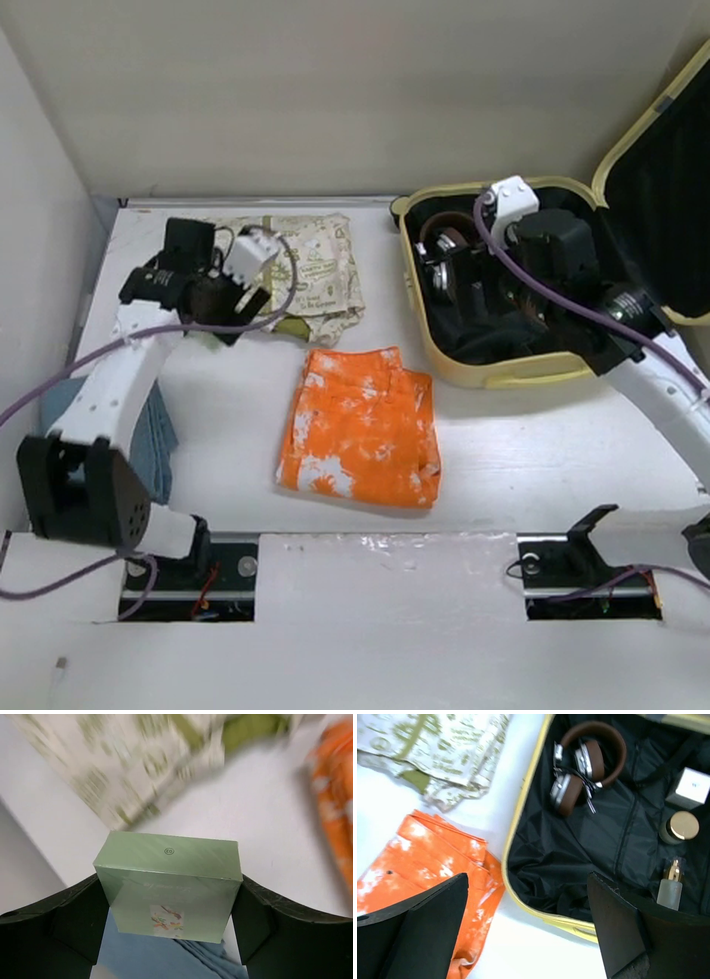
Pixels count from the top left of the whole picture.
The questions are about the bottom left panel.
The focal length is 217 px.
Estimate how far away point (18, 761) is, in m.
0.370
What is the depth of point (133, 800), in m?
0.280
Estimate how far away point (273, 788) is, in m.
0.264
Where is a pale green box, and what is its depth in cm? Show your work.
Location: (168, 886)
Edges: (100, 881), (237, 893)
Size in pixels = √((237 − 100)² + (893 − 881)²) = 138 px
True size ≈ 7.7 cm
Depth = focal length × true size ÷ size in pixels = 217 × 7.7 ÷ 138 = 12.1 cm
